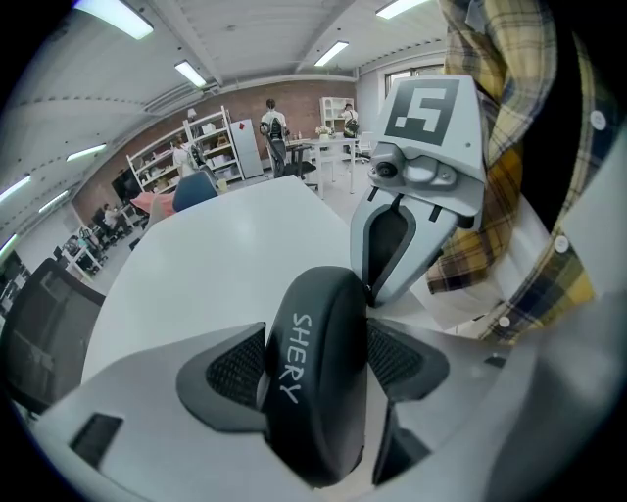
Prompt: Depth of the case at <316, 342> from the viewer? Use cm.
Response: 8.6 cm

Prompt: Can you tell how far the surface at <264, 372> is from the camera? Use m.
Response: 0.092 m

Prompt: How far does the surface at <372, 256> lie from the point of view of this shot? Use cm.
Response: 14.4 cm

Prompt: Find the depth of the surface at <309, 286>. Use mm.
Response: 107 mm

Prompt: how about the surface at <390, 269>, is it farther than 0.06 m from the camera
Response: Yep

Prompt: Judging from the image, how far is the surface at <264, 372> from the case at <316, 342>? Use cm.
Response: 5.4 cm

